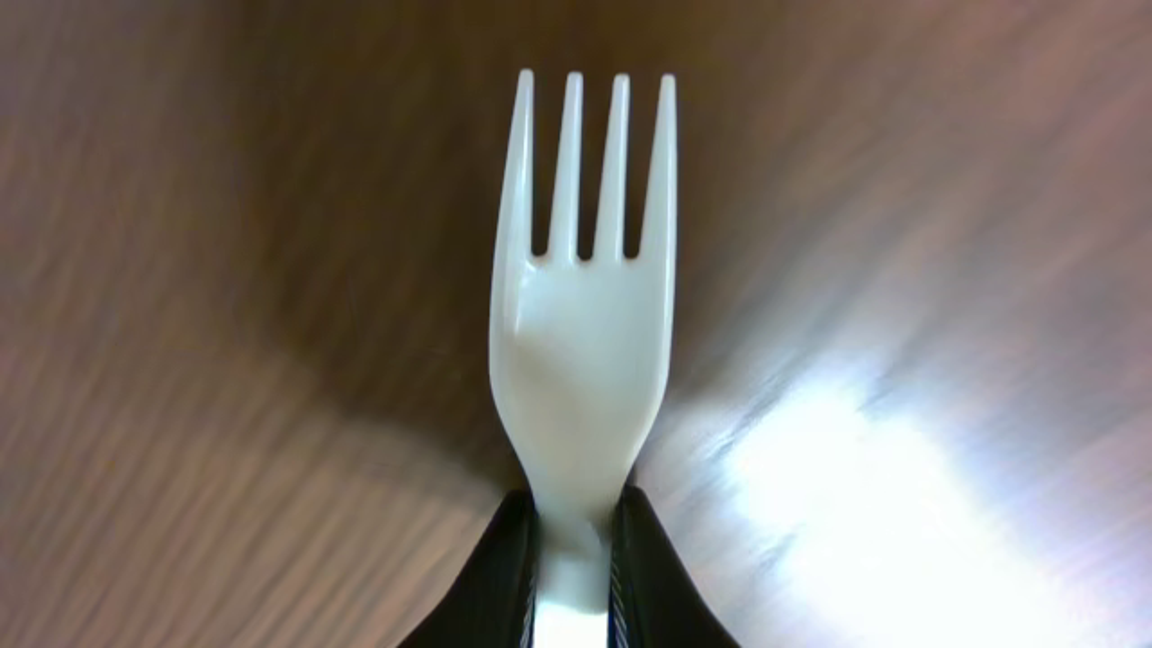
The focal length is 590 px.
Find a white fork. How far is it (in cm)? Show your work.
Location: (582, 312)
Opposite edges: (489, 353), (669, 364)
Size in the image = √((669 − 489)² + (364 − 353)²) = 180 px
Real size ≈ 2.7 cm
Distance from the camera = focal length × real size ÷ size in the image = 590 × 2.7 ÷ 180 = 8.8 cm
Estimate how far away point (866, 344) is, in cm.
8.4
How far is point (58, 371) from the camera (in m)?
0.100
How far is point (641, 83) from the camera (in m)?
0.075
